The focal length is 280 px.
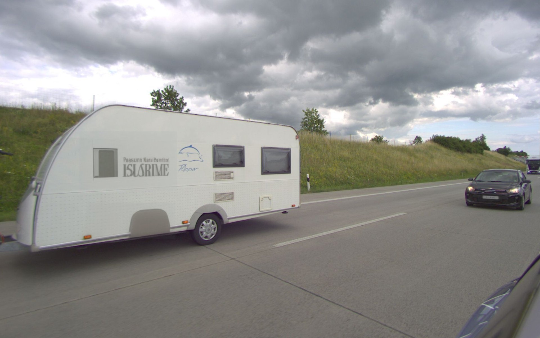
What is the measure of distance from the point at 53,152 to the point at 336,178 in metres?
22.6

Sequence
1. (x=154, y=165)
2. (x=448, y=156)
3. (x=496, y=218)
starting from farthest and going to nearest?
(x=448, y=156) → (x=496, y=218) → (x=154, y=165)

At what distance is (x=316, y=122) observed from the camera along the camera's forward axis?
150 ft

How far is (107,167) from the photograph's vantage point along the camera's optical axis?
13.9 feet

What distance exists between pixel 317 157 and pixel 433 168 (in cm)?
2514

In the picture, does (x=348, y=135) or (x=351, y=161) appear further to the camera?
(x=348, y=135)

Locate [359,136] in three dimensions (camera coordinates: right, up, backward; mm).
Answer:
(14699, 4420, -44230)

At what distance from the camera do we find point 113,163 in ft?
14.1

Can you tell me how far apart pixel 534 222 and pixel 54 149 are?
11.3m

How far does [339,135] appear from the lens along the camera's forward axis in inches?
1594

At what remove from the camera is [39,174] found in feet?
13.4

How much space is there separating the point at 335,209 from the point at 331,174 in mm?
15435

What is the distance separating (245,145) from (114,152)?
2.50m

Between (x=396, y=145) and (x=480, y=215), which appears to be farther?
(x=396, y=145)

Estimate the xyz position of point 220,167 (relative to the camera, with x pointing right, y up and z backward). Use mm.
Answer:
(-919, -39, -5591)

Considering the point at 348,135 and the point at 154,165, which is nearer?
the point at 154,165

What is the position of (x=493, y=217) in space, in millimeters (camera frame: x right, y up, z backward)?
(6747, -1474, -8298)

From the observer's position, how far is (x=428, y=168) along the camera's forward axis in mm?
42221

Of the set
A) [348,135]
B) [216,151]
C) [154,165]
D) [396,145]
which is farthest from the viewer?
[396,145]

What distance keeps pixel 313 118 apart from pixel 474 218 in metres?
38.7

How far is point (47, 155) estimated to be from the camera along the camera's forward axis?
4.86m

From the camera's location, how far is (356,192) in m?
16.1

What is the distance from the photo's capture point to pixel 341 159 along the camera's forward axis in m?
31.3
